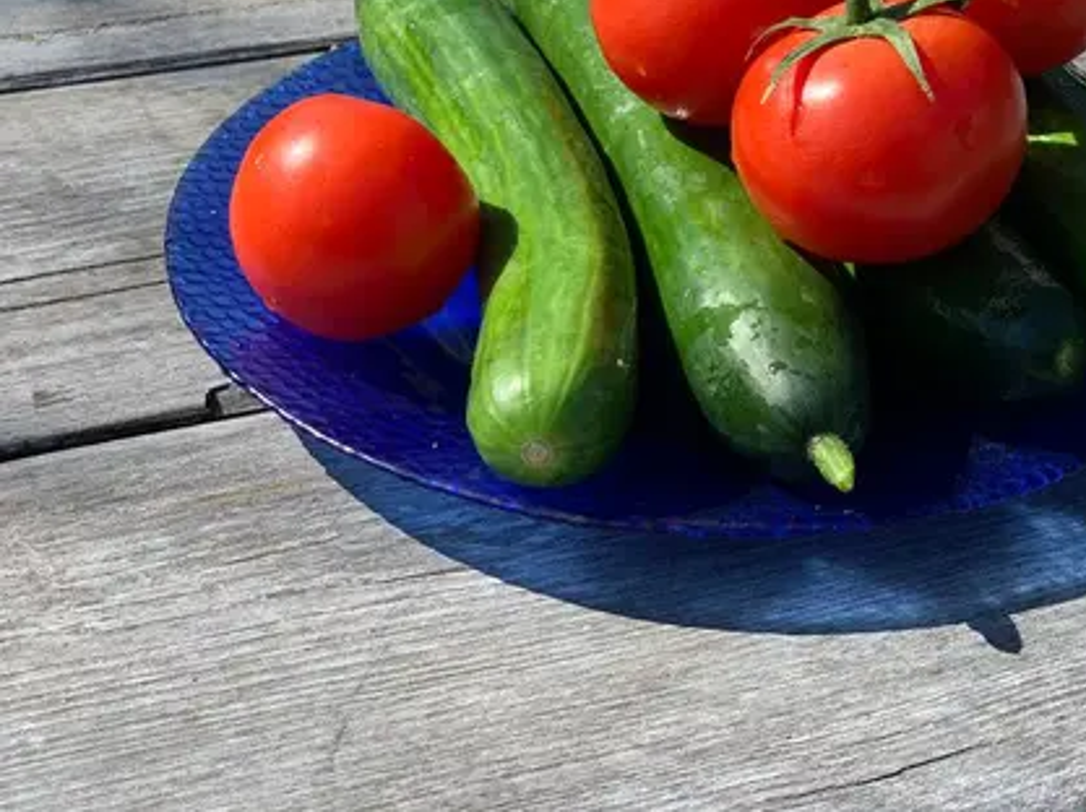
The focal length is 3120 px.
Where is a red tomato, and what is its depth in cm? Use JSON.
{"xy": [881, 141], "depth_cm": 73.9}
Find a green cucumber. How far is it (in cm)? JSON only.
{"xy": [522, 214], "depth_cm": 80.6}
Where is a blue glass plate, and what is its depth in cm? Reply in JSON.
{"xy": [665, 433], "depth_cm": 78.0}
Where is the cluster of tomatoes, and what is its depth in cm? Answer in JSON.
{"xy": [863, 89], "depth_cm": 73.8}
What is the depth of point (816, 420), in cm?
74.1
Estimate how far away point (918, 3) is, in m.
0.75
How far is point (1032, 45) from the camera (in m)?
0.81
